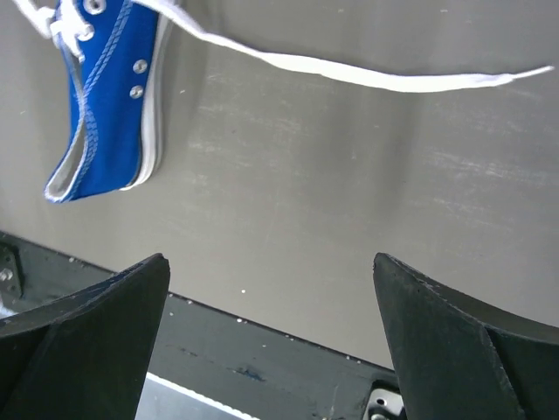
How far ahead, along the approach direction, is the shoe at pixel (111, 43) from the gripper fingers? About 12.6 centimetres
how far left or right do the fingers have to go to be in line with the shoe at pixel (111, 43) Left by 9.6 centimetres
